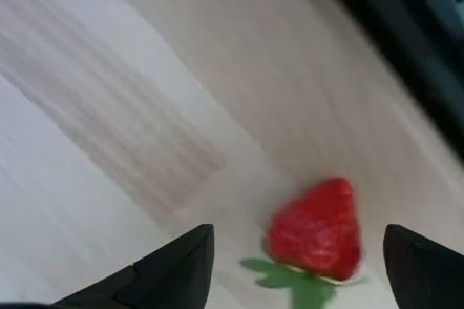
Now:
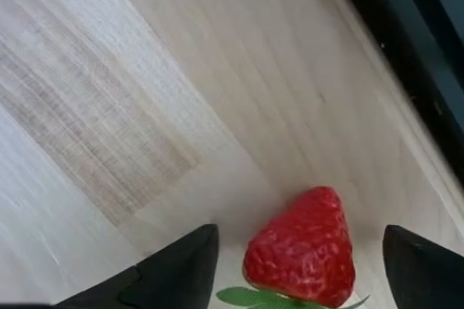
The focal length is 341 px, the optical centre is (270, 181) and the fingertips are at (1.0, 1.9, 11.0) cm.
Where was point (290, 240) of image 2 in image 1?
[305, 221]
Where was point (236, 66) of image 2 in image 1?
[250, 77]
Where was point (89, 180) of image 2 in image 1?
[136, 187]
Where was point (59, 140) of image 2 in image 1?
[109, 156]
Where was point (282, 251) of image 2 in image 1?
[298, 231]
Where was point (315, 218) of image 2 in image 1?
[328, 203]
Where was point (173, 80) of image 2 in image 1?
[198, 96]
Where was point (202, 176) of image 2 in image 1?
[228, 174]
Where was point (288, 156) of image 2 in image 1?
[302, 152]
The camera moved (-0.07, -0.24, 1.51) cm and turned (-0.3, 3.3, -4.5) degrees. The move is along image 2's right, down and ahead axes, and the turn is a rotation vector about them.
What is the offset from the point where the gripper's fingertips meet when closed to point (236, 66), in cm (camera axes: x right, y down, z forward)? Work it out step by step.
Match in image 1: (250, 77)
Lens distortion: small
Corrected for the turn = (250, 77) rotated by (0.3, -3.3, 4.5) degrees = (239, 73)
Shift in y = 73 - 66 = 7 px, too small to triangulate
Estimated depth ≈ 9.3 cm
Right of the camera = (x - centre x) · depth / focal length = (236 - 270) · 9.3 / 341 = -0.9 cm
Down from the camera = (y - centre y) · depth / focal length = (66 - 181) · 9.3 / 341 = -3.1 cm
From the fingertips = (right, down, depth) - fingertips = (-0.9, -3.1, 9.3) - (1.0, 1.9, 11.0) = (-1.9, -5.0, -1.7) cm
Between the fingers? no
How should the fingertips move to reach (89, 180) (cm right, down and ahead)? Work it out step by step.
Match in image 1: (136, 187)
Lens distortion: small
Corrected for the turn = (136, 187) rotated by (0.3, -3.3, 4.5) degrees = (113, 174)
Shift in x = 113 - 89 = 24 px
Pixels from centre = 113 - 270 = -157 px
Depth = (focal length · move right - pixels from centre · move ahead) / shift = (341 · (-0.07) - (-157) · 1.51) / 24 = (-23.87 - (-237.07)) / 24 = 213.2 / 24 = 8.9 cm
Right of the camera = (x - centre x) · depth / focal length = (89 - 270) · 8.9 / 341 = -4.7 cm
Down from the camera = (y - centre y) · depth / focal length = (180 - 181) · 8.9 / 341 = 0.0 cm
From the fingertips = (right, down, depth) - fingertips = (-4.7, 0.0, 8.9) - (1.0, 1.9, 11.0) = (-5.7, -1.9, -2.1) cm
Between the fingers? no
